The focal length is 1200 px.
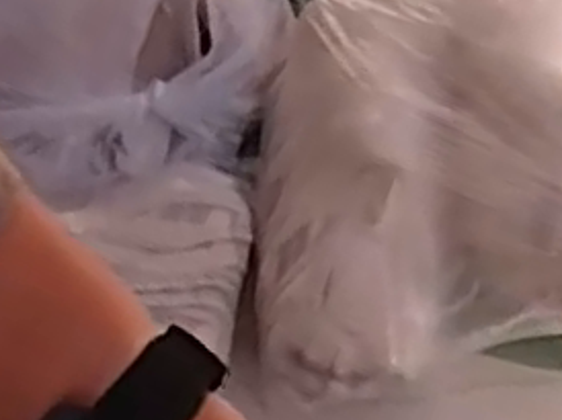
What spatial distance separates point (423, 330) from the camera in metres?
0.910

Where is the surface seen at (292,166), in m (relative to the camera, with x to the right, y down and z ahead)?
(0.009, -0.035, 0.989)

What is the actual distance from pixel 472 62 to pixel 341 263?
197 millimetres

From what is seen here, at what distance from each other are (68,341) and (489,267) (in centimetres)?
63.5

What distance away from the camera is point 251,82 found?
1.049 metres

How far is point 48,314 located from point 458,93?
696 millimetres

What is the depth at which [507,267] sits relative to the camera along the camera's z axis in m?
0.893

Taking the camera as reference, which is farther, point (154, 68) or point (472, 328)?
point (154, 68)

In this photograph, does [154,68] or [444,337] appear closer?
[444,337]

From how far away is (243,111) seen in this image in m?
1.072

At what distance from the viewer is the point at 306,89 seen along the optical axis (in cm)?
101.5

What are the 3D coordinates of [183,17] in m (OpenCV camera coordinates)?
(-0.079, -0.156, 0.986)

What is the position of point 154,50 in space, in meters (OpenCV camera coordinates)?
(-0.106, -0.133, 1.017)

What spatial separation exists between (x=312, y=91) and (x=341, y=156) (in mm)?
91

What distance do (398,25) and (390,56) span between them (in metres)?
0.027

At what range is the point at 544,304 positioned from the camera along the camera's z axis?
0.902 metres

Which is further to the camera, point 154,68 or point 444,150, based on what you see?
point 154,68

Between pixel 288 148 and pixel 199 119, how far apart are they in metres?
0.079

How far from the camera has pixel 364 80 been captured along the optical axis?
96.7 cm

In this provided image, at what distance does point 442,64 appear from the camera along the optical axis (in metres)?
0.967

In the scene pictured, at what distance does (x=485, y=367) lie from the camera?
0.999m
